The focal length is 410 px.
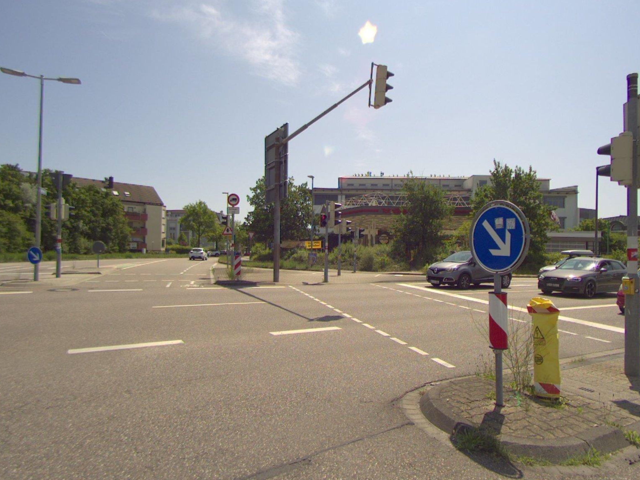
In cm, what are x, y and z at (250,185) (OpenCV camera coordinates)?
(-762, -575, 4540)

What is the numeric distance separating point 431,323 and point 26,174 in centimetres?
6289

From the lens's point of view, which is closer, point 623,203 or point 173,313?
point 623,203

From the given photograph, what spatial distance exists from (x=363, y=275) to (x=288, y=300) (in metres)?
9.76

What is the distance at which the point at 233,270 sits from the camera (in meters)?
16.5

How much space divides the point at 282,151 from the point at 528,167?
2829cm

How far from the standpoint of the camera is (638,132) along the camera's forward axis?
17.0 ft

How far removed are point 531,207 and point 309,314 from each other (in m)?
32.9

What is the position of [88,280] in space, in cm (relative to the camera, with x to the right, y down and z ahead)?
(-800, 134, 1424)

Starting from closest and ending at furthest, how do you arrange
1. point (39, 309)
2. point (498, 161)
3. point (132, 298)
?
1. point (39, 309)
2. point (132, 298)
3. point (498, 161)

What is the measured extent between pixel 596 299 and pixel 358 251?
22.6 metres

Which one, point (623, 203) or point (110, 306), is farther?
point (110, 306)

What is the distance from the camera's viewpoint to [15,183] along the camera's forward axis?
179ft

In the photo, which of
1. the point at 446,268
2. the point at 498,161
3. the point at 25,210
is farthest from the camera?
the point at 25,210

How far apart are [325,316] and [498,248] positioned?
543cm

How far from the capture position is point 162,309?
29.0ft

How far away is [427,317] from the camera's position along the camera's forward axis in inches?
352

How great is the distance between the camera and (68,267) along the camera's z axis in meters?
19.0

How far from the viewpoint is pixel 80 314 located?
26.9 feet

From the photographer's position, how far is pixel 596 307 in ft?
36.5

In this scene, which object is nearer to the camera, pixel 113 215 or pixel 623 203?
pixel 623 203

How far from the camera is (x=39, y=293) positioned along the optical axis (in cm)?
1091

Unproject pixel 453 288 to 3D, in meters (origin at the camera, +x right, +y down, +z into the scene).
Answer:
(5.04, 1.76, 15.34)
